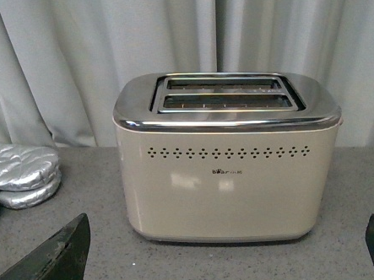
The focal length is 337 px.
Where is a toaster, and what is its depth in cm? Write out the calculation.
Location: (227, 160)
Edge pixels: (119, 158), (331, 158)
Span in the image = 331 - 119 = 212 px
Physical span: about 23.5 cm
Distance from the camera = focal length * physical span / span in the image = 337 * 23.5 / 212 = 37.4 cm
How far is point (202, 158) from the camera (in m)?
0.352
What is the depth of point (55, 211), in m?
0.496
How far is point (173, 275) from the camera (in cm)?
39.6
